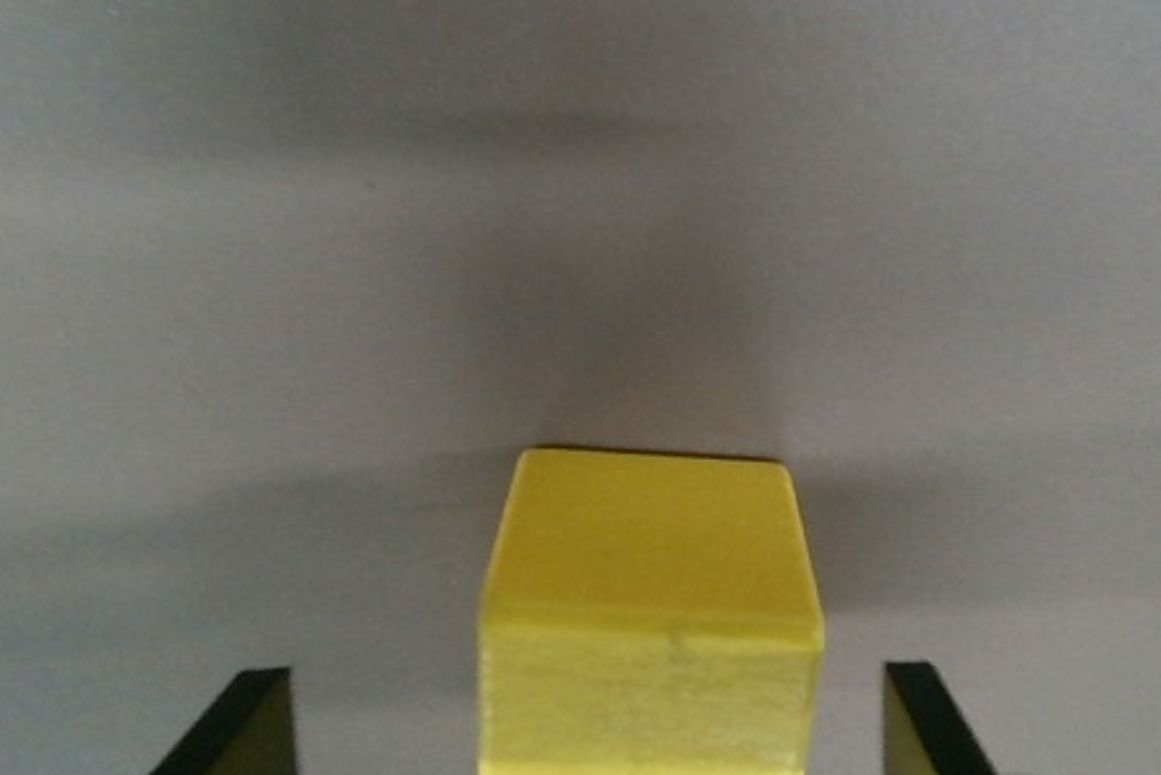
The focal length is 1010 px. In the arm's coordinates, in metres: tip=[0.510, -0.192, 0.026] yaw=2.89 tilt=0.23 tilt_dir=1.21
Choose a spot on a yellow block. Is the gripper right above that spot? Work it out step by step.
Yellow block: at (645, 666)
Where the gripper would land: (589, 684)
Error right in the picture ≈ 0.010 m
Error up in the picture ≈ 0.019 m
Picture right, in the arm's axes = (cos(yaw), sin(yaw)) = (cos(2.89), sin(2.89)) = (-0.969, 0.249)
Picture up, in the arm's axes = (-sin(yaw), cos(yaw)) = (-0.249, -0.969)
Move = error right · picture right + error up · picture up = 0.010 · (-0.969, 0.249) + 0.019 · (-0.249, -0.969) = (-0.014, -0.016) m
Goal = tip + move = (0.510, -0.192) + (-0.014, -0.016) = (0.496, -0.208) m
Length of the move = √((-0.014)² + (-0.016)²) = 0.021 m
Lined up (within 0.02 m)? 0.021 ≥ 0.02, so no
